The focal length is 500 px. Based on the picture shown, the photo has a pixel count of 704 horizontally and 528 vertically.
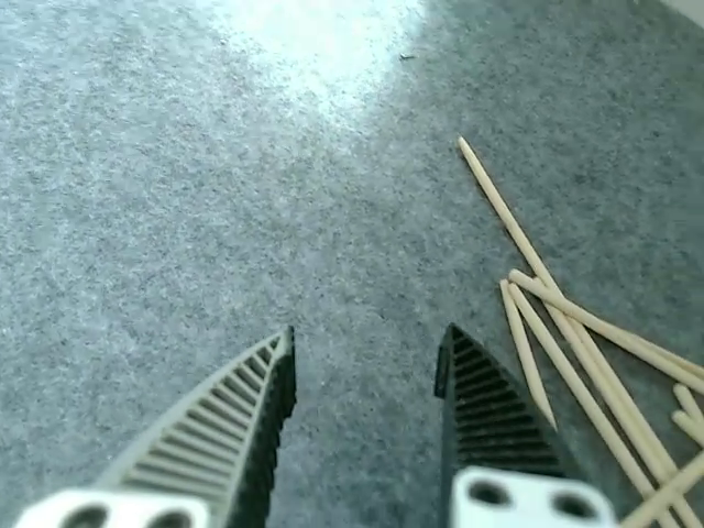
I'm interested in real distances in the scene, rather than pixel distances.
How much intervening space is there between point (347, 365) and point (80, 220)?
0.12 metres

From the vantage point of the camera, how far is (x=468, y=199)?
220 mm

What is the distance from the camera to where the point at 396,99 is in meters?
0.24

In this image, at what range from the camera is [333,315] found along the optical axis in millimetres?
193

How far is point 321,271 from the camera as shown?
198 millimetres

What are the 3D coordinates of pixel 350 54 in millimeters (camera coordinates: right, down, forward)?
(4, -104, 253)

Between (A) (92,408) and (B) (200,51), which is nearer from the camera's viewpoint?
(A) (92,408)

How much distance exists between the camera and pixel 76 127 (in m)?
0.21

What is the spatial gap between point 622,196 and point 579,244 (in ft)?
0.13

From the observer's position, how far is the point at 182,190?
20.5cm

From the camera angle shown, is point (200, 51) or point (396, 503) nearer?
point (396, 503)

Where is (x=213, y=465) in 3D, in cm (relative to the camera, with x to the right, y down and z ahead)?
(-2.2, 3.5, 8.5)

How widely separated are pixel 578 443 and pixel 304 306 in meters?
0.12

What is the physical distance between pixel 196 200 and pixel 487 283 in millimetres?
124

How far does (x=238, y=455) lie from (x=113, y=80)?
19.9 cm

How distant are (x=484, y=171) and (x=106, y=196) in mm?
160

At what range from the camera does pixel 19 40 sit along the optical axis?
22.8 cm

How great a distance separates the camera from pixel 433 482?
0.18 meters

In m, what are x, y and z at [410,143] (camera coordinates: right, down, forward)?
(0.031, -0.053, 0.227)

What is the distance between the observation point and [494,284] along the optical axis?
208 mm
